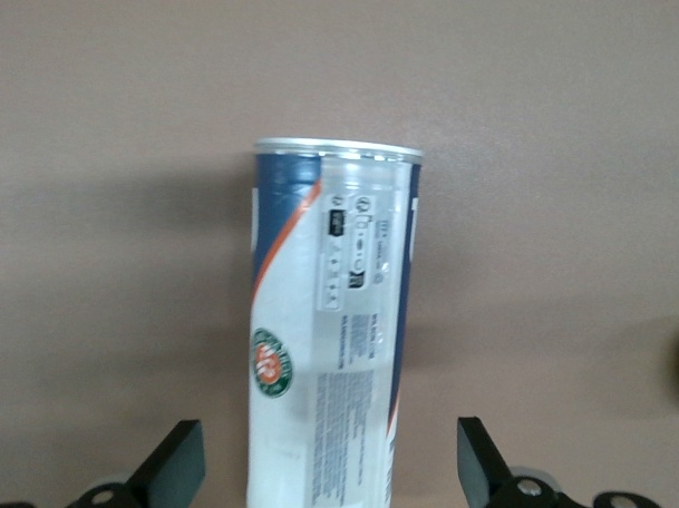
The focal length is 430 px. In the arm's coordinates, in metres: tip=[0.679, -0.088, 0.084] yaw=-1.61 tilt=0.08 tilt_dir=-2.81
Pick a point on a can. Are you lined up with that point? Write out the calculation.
Can: pixel (330, 333)
Going straight down, the gripper lands at: (331, 410)
Offset right in the image ~ 0.001 m
Offset up in the image ~ 0.033 m
Image right, in the arm's axes = (cos(yaw), sin(yaw)) = (cos(-1.61), sin(-1.61)) = (-0.039, -0.999)
Image up, in the arm's axes = (-sin(yaw), cos(yaw)) = (0.999, -0.039)
Move = offset right * image right + offset up * image up = 0.001 * (-0.039, -0.999) + 0.033 * (0.999, -0.039) = (0.033, -0.002) m
Target = tip + move = (0.679, -0.088) + (0.033, -0.002) = (0.712, -0.090) m
Distance to move = sqrt(0.033**2 + (-0.002)**2) = 0.033 m
Lined up (within 0.02 m)? 0.033 >= 0.02, so no
